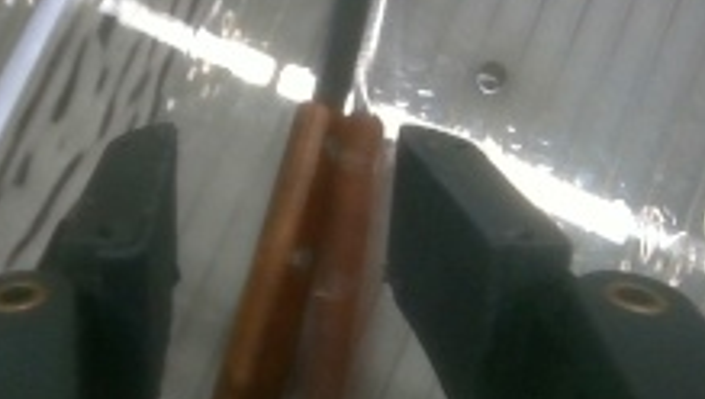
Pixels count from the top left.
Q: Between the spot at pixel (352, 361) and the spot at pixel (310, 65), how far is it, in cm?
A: 7.5 cm
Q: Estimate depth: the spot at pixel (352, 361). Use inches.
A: 7.0 in
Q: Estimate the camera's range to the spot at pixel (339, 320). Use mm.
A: 175 mm
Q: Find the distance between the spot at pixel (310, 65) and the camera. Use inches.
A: 7.2 in
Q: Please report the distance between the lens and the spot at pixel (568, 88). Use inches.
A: 7.4 in
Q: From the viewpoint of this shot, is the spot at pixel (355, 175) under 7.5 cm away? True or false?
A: false
